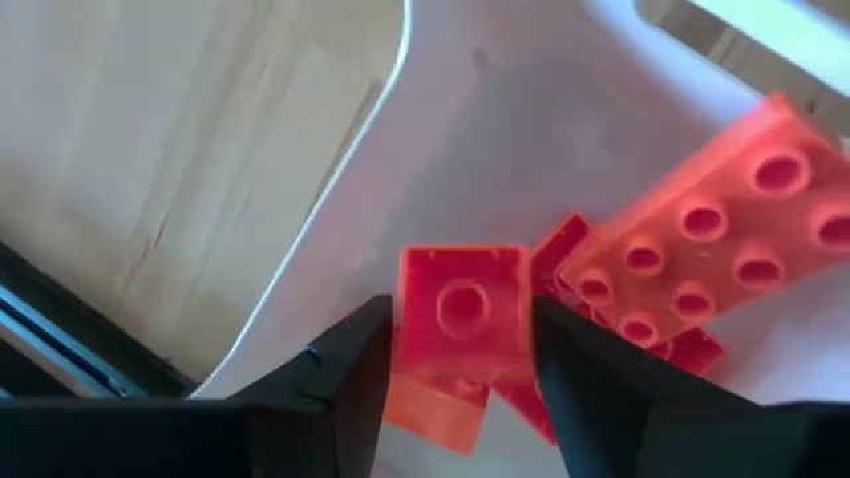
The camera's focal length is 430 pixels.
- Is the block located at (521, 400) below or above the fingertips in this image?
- below
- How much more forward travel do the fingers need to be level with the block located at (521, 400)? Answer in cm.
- 2.4 cm
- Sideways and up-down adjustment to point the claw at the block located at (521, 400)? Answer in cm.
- right by 2.2 cm, down by 4.6 cm
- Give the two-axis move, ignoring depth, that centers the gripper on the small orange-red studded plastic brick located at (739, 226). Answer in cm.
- right by 5.6 cm, up by 2.8 cm
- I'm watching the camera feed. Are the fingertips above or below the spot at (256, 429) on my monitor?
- above
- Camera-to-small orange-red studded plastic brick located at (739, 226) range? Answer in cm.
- 9.1 cm
